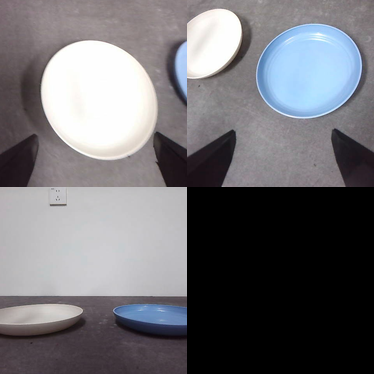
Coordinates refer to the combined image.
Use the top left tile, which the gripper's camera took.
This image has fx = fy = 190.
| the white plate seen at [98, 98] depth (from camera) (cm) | 34.6 |
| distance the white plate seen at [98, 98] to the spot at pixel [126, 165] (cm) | 12.3 |
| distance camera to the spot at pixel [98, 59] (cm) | 36.5 |
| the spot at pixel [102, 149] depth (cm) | 30.2 |
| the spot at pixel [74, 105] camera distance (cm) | 32.6 |
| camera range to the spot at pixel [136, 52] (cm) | 41.2 |
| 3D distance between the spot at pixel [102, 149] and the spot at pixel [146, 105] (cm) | 12.8 |
